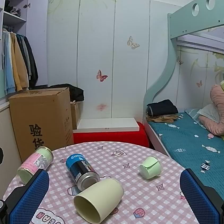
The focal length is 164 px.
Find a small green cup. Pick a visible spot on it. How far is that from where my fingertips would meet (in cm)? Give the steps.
Where the fingertips would meet: at (116, 168), depth ≈ 12.9 cm
Small green cup: at (150, 167), depth ≈ 44.4 cm
Forward = object depth − fingertip depth = 44.4 − 12.9 = 31.5 cm
Right of the fingertips ≈ 10.0 cm
Down from the fingertips ≈ 8.8 cm
Total distance = √(forward² + right² + down²) = √(31.5² + 10.0² + 8.8²) = 34.2 cm
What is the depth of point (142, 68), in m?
1.776
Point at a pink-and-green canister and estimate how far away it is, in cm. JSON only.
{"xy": [34, 163], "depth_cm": 42.7}
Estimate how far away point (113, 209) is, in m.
0.336
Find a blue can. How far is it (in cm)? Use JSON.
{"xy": [81, 169], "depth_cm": 41.2}
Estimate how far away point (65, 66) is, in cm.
170.2
